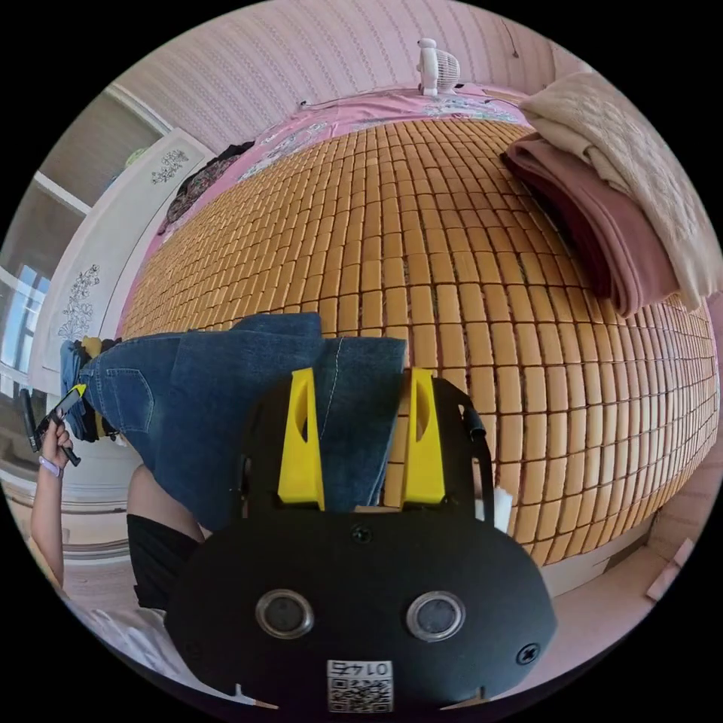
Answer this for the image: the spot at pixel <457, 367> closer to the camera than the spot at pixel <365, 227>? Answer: Yes
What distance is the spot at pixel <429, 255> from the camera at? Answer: 20.5 cm
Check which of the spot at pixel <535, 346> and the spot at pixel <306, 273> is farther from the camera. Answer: The spot at pixel <306, 273>
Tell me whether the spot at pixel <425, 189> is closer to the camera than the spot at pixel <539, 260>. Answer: No
